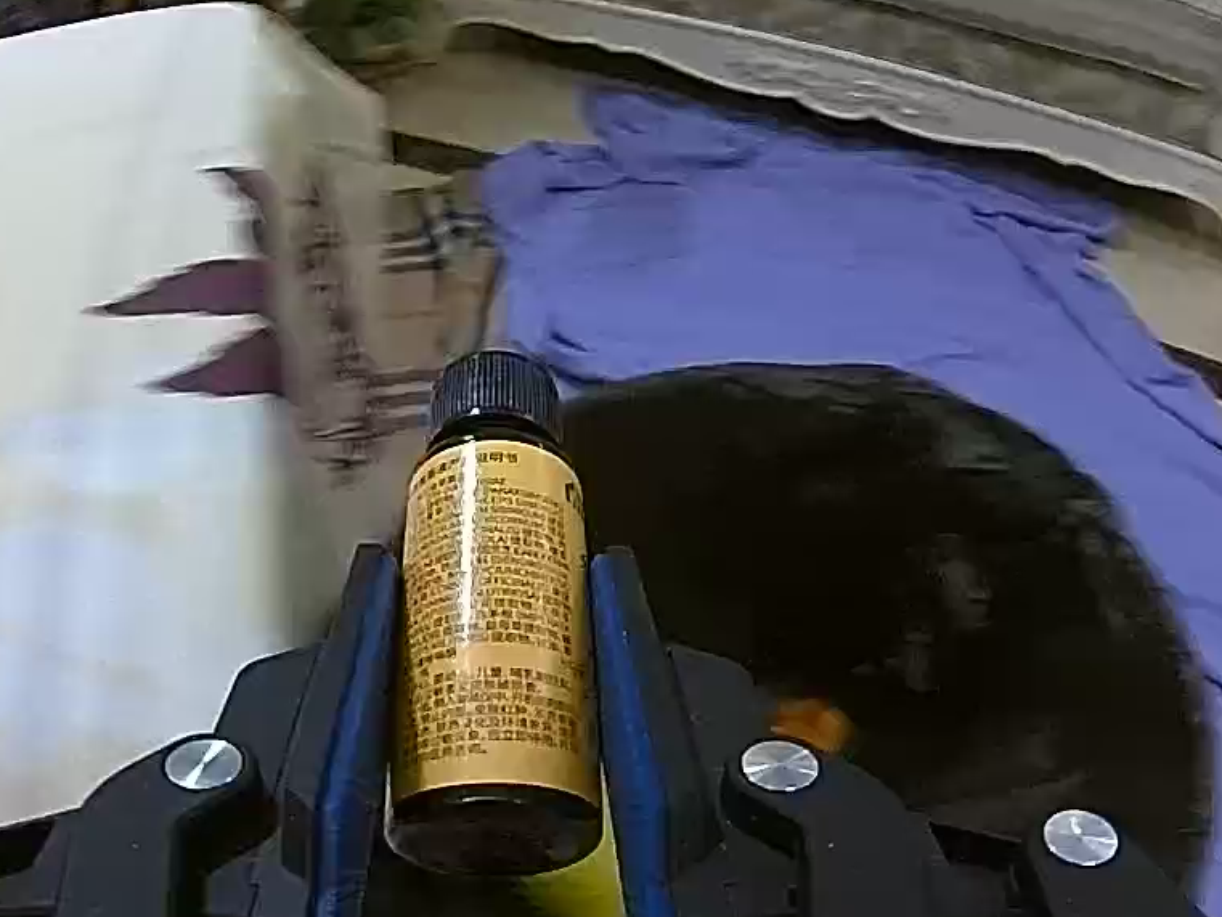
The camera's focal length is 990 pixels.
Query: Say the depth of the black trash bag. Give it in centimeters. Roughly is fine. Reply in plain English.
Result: Roughly 34 centimeters.
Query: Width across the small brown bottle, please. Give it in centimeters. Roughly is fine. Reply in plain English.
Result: About 2 centimeters.
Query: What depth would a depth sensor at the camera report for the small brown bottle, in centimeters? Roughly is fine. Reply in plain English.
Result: Close to 11 centimeters.
